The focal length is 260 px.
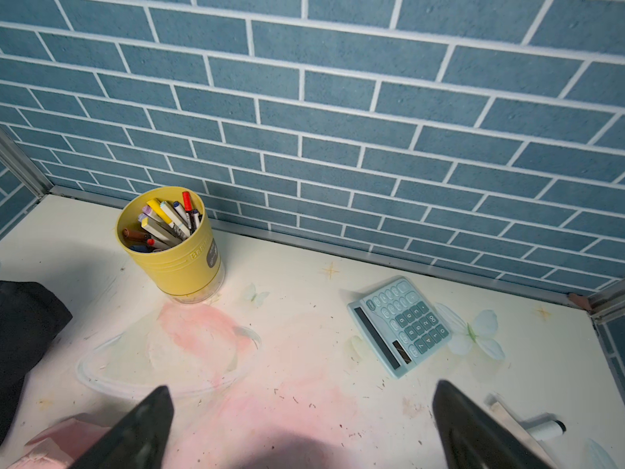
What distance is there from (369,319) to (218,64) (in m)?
0.410

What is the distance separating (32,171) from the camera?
564 millimetres

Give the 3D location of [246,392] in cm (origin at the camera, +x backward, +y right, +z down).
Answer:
(-37.8, -9.9, 22.0)

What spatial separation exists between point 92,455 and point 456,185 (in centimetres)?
45.3

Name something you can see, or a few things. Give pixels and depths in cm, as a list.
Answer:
- calculator (400, 324): 44.0 cm

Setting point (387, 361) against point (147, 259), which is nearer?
point (147, 259)

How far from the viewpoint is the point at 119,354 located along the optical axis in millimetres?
392

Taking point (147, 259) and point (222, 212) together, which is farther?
point (222, 212)

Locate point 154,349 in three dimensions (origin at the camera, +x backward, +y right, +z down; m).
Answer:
(-0.401, -0.254, 0.172)

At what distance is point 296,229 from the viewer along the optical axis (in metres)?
0.557

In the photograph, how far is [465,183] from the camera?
403mm

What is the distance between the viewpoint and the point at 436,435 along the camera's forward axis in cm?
37.5

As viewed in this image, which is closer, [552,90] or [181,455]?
[552,90]

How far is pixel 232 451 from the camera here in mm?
336

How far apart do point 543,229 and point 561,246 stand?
0.053 metres

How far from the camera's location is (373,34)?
0.960ft

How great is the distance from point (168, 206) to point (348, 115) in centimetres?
29.0

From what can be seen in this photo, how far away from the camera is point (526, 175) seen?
376 mm
